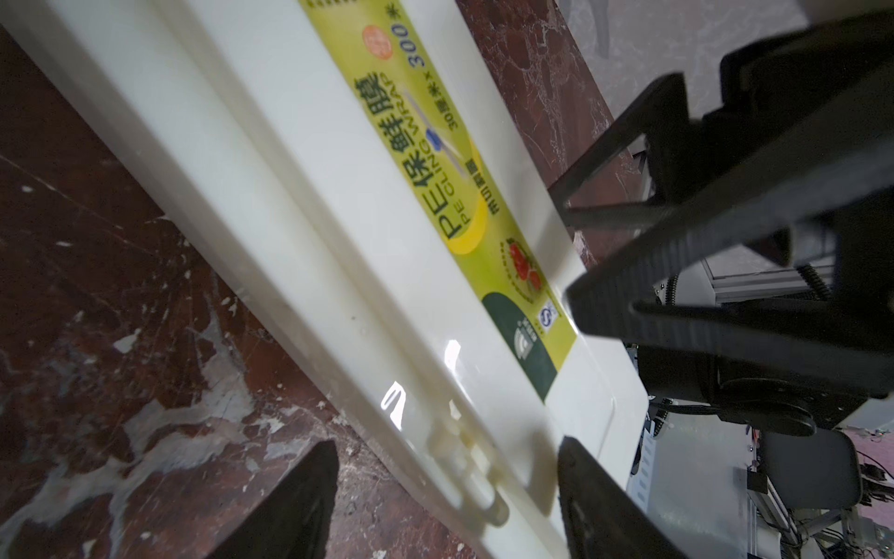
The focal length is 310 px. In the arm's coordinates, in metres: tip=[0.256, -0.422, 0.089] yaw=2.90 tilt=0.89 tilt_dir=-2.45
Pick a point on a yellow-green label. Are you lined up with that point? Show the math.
Yellow-green label: pixel (368, 33)
Going straight down, the gripper lands at: (352, 412)
Gap right in the image ≈ -0.039 m, ignoring height (the point only appears right of the landing spot because of the viewpoint)
Gap up in the image ≈ 0.101 m
Image right, in the arm's axes = (cos(yaw), sin(yaw)) = (cos(2.90), sin(2.90)) = (-0.971, 0.239)
Image up, in the arm's axes = (-sin(yaw), cos(yaw)) = (-0.239, -0.971)
Move = gap right · image right + gap up · image up = -0.039 · (-0.971, 0.239) + 0.101 · (-0.239, -0.971) = (0.014, -0.107) m
Goal = tip + move = (0.256, -0.422) + (0.014, -0.107) = (0.270, -0.529) m
Length of the move = √(0.014² + (-0.107)²) = 0.108 m
Lined up (within 0.02 m)? 0.108 ≥ 0.02, so no
